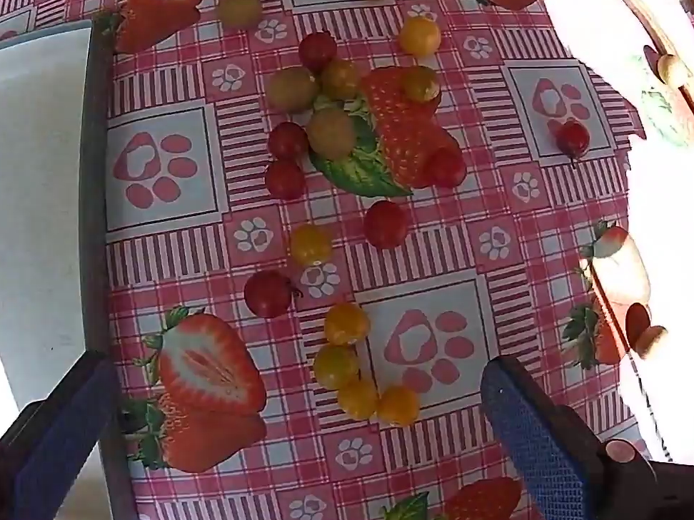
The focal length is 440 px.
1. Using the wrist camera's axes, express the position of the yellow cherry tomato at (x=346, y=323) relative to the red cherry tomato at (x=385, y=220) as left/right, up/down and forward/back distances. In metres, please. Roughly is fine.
Left 0.02 m, down 0.05 m, back 0.01 m
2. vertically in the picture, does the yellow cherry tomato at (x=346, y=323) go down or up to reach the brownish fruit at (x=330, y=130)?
Up
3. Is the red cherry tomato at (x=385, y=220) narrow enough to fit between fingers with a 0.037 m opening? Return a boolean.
True
